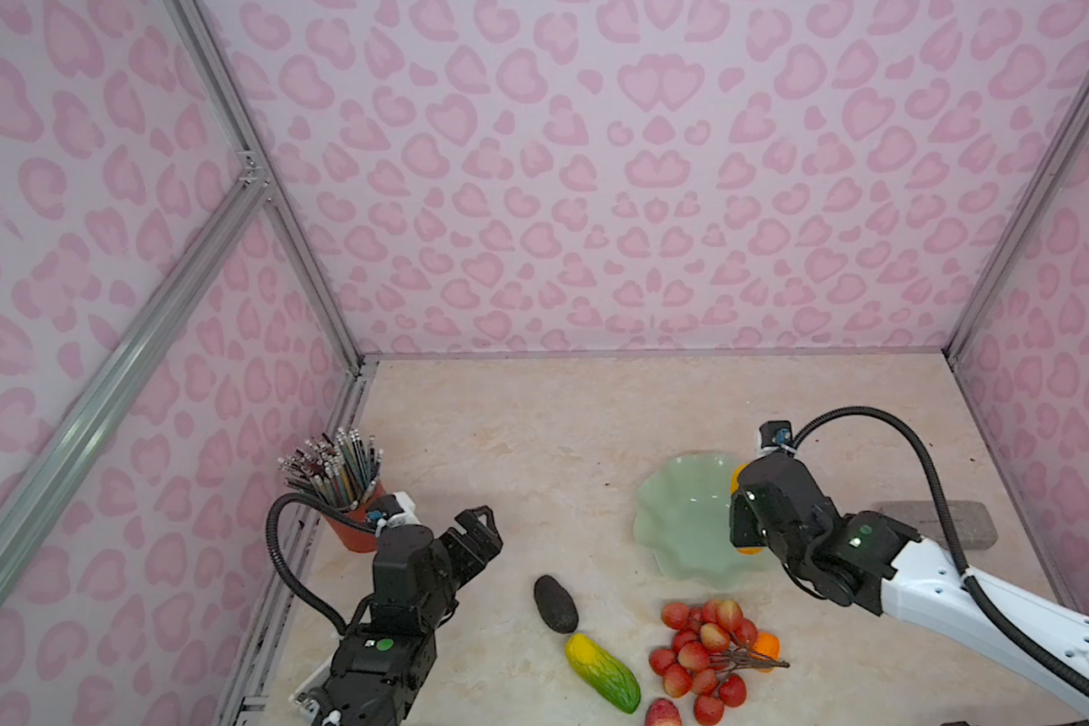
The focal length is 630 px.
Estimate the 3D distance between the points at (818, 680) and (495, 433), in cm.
64.3
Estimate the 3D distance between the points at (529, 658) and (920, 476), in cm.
56.2
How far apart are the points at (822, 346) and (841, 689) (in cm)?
66.7
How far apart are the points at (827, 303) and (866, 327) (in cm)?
10.0
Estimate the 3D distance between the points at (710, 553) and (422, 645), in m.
0.469
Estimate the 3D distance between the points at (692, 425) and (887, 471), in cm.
33.7
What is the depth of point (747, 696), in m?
0.822
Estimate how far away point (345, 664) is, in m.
0.584
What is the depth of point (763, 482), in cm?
60.8
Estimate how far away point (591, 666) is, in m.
0.815
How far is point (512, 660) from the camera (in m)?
0.865
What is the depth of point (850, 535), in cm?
58.2
